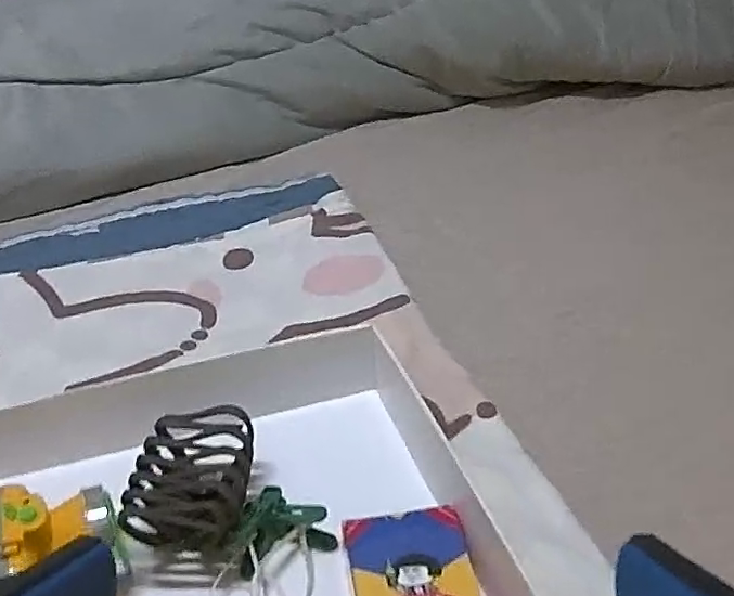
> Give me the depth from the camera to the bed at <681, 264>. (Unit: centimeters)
64.8
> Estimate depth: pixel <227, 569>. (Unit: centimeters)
40.0
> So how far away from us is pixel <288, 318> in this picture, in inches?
23.0
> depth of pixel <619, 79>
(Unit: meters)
0.936
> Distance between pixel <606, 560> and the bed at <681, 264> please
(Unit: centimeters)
34.9
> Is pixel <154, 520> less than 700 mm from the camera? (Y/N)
Y
